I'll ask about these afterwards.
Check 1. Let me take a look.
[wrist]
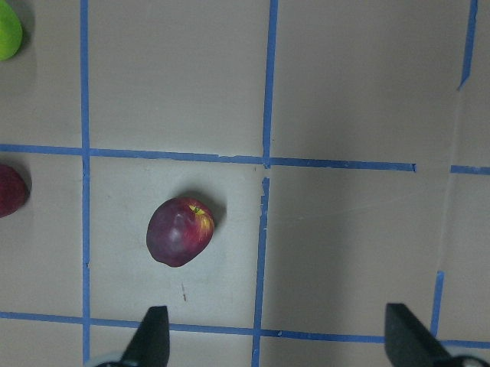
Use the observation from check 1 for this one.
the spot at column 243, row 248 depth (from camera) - 481mm.
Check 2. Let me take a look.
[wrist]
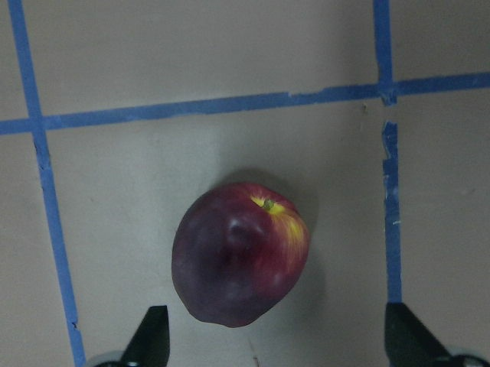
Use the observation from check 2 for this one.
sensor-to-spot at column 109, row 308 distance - 269mm.
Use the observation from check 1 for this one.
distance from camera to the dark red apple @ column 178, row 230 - 412mm.
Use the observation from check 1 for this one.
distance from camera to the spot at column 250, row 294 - 488mm.
